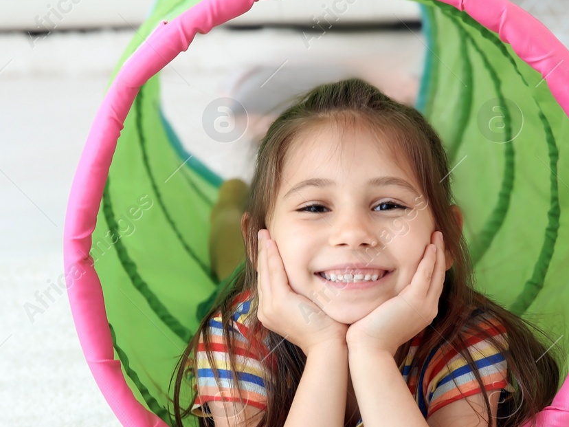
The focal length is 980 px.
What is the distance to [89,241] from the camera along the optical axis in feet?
2.98

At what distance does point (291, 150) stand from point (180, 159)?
0.77m

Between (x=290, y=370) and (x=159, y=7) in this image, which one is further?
(x=159, y=7)

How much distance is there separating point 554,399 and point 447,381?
0.34 feet

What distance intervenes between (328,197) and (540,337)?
318mm

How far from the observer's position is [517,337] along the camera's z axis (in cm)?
98

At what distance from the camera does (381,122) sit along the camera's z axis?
0.99 m

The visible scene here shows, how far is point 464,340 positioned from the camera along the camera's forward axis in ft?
3.15

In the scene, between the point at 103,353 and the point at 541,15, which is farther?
the point at 541,15

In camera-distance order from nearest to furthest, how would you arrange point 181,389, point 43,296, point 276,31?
1. point 181,389
2. point 43,296
3. point 276,31

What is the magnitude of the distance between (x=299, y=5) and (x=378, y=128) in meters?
2.90

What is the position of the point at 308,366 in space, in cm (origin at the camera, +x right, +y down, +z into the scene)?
(2, 14, 89)

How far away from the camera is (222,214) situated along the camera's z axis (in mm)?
1564

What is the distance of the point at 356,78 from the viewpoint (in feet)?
3.62

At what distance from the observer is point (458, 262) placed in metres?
1.01

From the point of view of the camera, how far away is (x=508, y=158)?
4.61ft

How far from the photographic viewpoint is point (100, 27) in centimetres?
390

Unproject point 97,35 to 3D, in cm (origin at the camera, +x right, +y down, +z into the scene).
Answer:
(-70, -67, 379)

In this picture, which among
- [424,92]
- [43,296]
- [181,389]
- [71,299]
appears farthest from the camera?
[424,92]

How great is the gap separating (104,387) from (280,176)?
0.28 meters

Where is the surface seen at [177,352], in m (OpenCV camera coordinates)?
(-0.13, 0.17, 1.22)

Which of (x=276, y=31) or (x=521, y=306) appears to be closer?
(x=521, y=306)

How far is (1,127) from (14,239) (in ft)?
2.87
